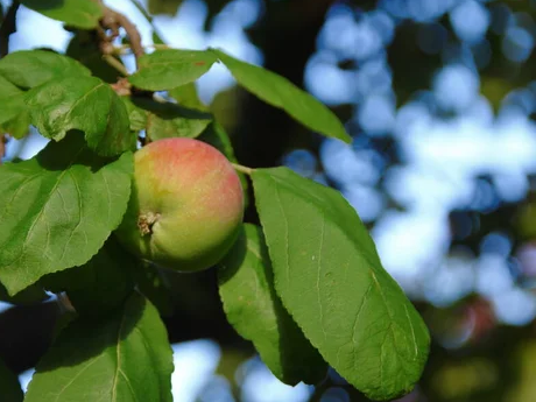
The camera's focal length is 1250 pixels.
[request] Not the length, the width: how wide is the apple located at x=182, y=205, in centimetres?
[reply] 5.0 centimetres
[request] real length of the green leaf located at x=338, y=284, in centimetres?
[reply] 9.7 centimetres
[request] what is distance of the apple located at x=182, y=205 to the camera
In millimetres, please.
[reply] 483 millimetres
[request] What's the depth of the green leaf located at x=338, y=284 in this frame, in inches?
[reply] 18.4 inches
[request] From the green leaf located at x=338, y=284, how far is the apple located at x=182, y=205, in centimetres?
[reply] 6.7 centimetres
